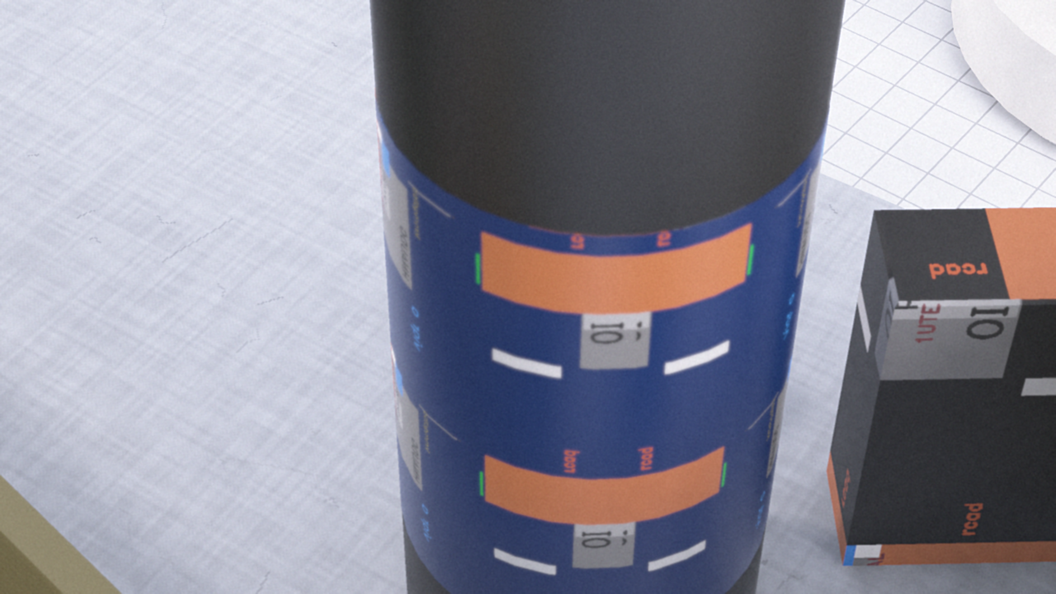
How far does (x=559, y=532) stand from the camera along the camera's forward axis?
0.363 meters

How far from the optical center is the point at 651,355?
0.329 metres

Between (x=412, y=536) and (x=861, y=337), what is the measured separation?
0.340 feet

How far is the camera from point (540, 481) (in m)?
0.353

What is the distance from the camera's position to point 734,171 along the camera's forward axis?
1.001 ft

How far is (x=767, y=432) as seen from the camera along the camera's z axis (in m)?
0.369

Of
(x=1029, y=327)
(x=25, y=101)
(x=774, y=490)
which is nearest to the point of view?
(x=1029, y=327)

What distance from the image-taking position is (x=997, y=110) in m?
0.559

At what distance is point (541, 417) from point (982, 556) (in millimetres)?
150

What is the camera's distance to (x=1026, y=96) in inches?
21.42

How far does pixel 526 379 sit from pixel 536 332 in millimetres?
12

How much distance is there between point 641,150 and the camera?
295 millimetres

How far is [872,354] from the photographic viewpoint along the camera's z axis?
0.410 m

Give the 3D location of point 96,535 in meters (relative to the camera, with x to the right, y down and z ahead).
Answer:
(-0.098, 0.054, 0.454)

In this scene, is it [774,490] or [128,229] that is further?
[128,229]

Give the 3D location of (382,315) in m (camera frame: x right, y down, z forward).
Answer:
(-0.037, 0.005, 0.502)

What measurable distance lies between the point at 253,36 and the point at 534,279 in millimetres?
283

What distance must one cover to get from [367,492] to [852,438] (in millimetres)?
113

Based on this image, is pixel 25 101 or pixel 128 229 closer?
pixel 128 229

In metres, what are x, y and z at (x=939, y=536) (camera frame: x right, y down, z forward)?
(0.091, 0.053, 0.441)

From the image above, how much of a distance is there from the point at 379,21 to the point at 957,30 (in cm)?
30.5

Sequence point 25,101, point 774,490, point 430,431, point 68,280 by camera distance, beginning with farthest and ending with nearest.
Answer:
point 25,101 > point 68,280 > point 774,490 > point 430,431
